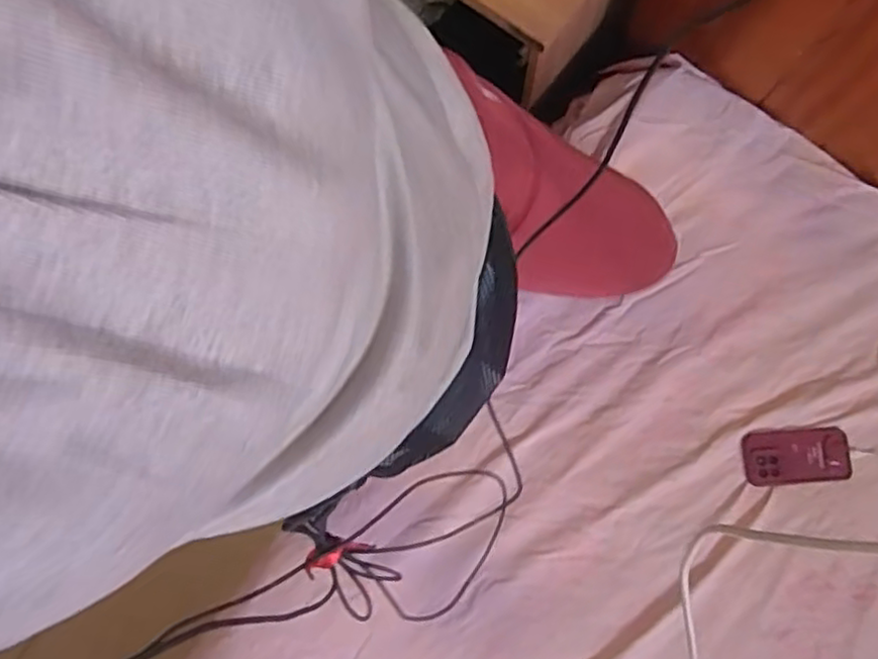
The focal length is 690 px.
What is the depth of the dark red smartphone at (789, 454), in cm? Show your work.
Edges: (741, 461), (850, 451)
Real size across the view: about 15.8 cm
Size in the image = sqrt((850 - 741)^2 + (461 - 451)^2) = 109 px
Depth = focal length * real size / size in the image = 690 * 15.8 / 109 = 100.0 cm
